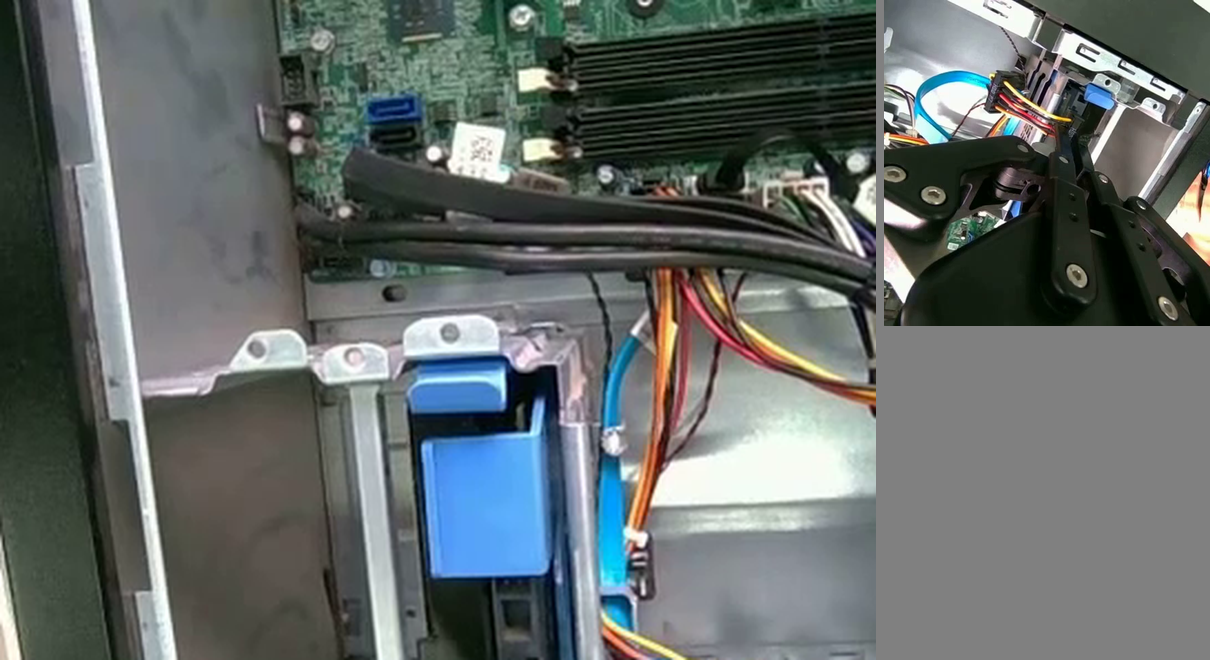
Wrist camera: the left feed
Seen from the camera, the spot at pixel column 230, row 519 lies at a depth of ten inches.
The estimated depth of the spot at pixel column 674, row 25 from the camera is eleven inches.
The depth at the spot at pixel column 820, row 79 is eleven inches.
In the real scene, the spot at pixel column 33, row 502 and the spot at pixel column 230, row 519 are separated by four inches, point to point.
From the viewpoint of this photo, the spot at pixel column 51, row 21 is six inches away.
Between the spot at pixel column 475, row 461 and the spot at pixel column 406, row 168, the more distant from the lens is the spot at pixel column 406, row 168.
The distance between the camera and the spot at pixel column 33, row 502 comes out to six inches.
